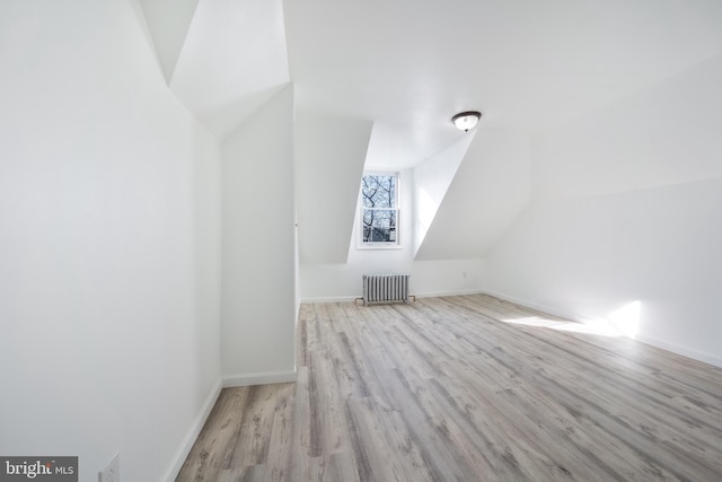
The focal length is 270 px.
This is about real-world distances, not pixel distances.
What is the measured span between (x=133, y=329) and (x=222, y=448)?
0.99m

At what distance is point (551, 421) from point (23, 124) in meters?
2.74

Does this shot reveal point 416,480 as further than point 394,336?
No

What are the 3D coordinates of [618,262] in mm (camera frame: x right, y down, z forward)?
(3085, 257, 3260)

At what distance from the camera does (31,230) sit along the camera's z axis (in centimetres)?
66

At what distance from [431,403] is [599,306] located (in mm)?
2975

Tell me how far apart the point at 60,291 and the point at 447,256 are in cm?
521

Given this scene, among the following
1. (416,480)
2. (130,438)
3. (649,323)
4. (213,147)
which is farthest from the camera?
(649,323)

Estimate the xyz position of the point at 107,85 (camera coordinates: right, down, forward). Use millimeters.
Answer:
(-844, -519, 908)

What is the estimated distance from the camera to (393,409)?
191cm

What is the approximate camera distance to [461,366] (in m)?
2.53

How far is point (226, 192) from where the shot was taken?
2.11m

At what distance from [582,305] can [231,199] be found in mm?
4461

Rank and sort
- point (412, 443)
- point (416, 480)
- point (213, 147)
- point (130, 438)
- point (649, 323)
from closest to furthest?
point (130, 438) < point (416, 480) < point (412, 443) < point (213, 147) < point (649, 323)

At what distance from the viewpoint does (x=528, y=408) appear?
1913 mm

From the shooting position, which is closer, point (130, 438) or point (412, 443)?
point (130, 438)

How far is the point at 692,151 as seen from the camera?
2434mm

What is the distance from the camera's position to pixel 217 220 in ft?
6.61

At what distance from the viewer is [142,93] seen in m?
1.10

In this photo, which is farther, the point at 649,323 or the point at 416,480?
the point at 649,323

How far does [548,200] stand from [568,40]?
2791mm

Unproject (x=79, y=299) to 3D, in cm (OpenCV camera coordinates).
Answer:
(-82, 17, 79)

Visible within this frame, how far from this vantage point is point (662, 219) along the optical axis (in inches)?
112
